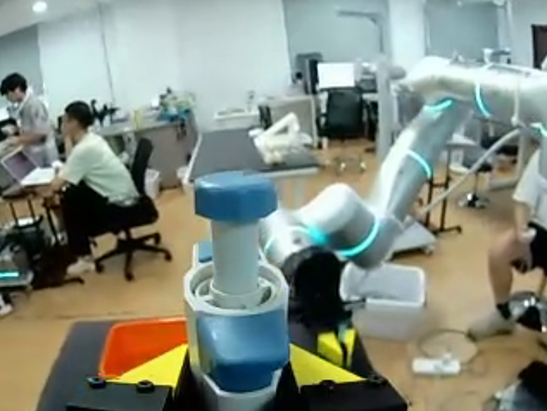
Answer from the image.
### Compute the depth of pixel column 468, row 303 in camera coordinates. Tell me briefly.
That's 6.2 ft.

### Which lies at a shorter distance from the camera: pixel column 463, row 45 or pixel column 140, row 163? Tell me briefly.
Pixel column 140, row 163, by the look of it.

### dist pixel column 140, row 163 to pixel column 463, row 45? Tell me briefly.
The distance is about 18.7 ft.

